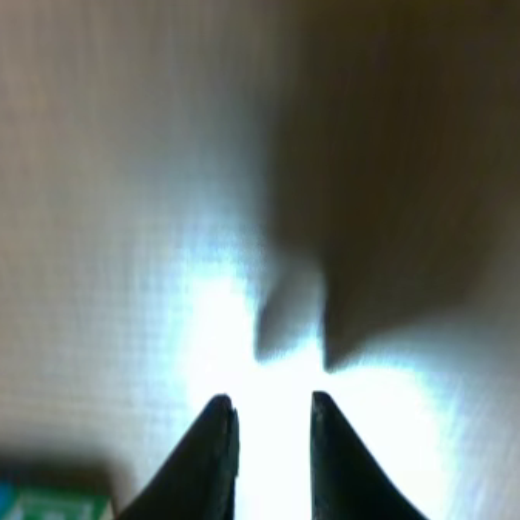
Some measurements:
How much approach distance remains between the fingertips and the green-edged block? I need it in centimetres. 2.1
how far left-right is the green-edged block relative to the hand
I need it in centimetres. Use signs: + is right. -5.4
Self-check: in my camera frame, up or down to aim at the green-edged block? down
